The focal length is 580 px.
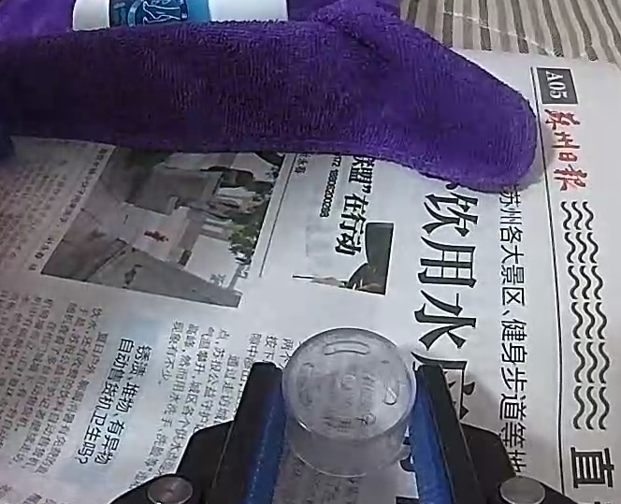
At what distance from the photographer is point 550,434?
0.114 metres

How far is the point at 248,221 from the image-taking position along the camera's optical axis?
161mm

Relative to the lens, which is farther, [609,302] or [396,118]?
[396,118]

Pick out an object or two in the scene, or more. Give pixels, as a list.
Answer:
- small clear plastic cup (352,406)

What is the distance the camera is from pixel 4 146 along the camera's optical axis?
0.603ft

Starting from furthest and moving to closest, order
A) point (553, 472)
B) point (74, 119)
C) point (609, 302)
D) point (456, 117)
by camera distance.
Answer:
point (74, 119)
point (456, 117)
point (609, 302)
point (553, 472)

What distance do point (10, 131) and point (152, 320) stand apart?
0.106 m

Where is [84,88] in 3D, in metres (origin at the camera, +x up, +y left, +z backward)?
(0.052, 0.074, -0.172)

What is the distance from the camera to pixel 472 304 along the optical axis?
0.137 meters

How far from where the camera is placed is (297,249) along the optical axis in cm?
15.3

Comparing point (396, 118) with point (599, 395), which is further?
point (396, 118)

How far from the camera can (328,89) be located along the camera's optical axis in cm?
16.1

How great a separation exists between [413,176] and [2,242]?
12.8 cm

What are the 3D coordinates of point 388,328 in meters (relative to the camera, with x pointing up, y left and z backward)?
(-0.018, -0.018, -0.135)

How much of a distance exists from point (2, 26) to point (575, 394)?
0.953 ft

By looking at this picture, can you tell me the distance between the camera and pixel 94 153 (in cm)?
18.5

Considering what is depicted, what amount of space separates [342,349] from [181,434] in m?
0.040

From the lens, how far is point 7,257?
157 mm
